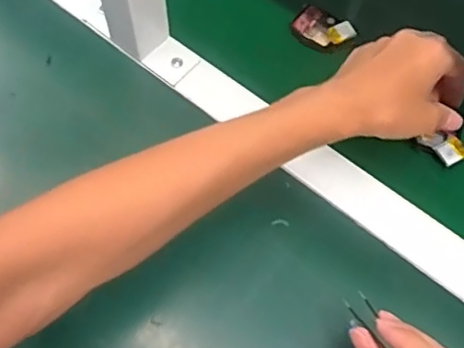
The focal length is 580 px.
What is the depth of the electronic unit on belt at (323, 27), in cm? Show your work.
Edge pixels: (297, 13), (353, 38)
Real span ~ 5.6 cm
Apparent span = sqrt((353 - 297)**2 + (38 - 13)**2) = 61 px
Depth = focal length * real span / apparent span = 580 * 5.6 / 61 = 53.2 cm
